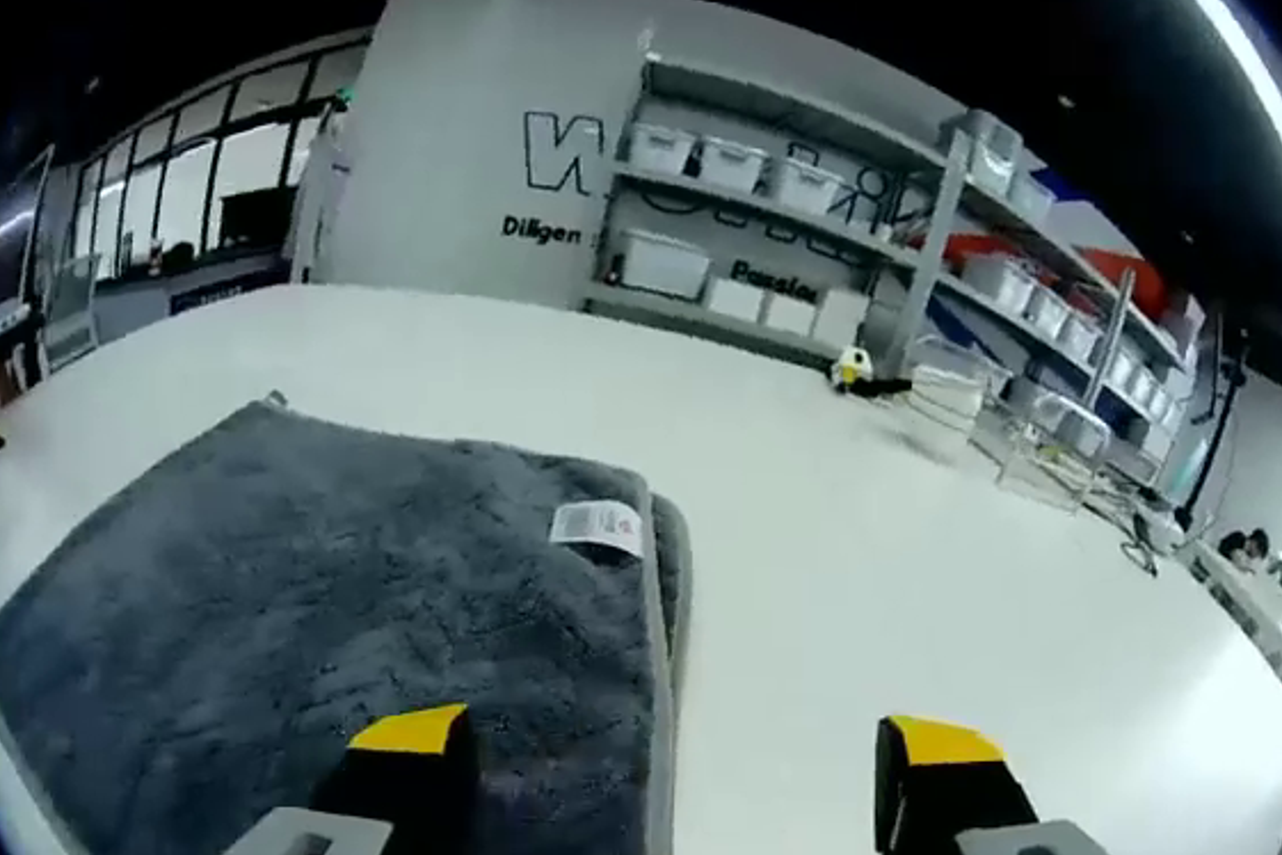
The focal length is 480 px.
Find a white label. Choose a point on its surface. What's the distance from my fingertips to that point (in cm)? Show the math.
Where the fingertips would meet: at (703, 694), depth ≈ 12.8 cm
White label: at (588, 522), depth ≈ 25.4 cm
Ahead = object depth - fingertip depth = 25.4 - 12.8 = 12.6 cm
Right of the fingertips ≈ -5.1 cm
Down from the fingertips ≈ -4.2 cm
Straight-line distance = √(ahead² + right² + down²) = √(12.6² + (-5.1)² + (-4.2)²) = 14.2 cm
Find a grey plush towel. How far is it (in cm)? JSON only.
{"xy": [305, 579], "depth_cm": 17.8}
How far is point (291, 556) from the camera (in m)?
0.19
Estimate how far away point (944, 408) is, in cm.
62.9
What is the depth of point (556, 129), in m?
2.02
